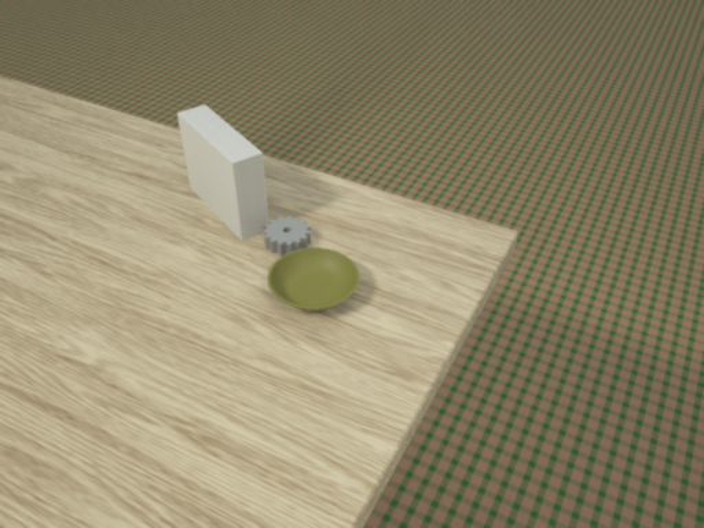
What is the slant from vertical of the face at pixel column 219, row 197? ~0 degrees
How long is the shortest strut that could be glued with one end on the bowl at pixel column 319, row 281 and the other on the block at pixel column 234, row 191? ~2.8 inches
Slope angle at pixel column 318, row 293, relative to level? ~0 degrees
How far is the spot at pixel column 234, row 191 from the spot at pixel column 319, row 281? ~5.3 inches
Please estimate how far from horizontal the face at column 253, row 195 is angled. ~90 degrees
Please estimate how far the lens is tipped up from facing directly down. ~50 degrees
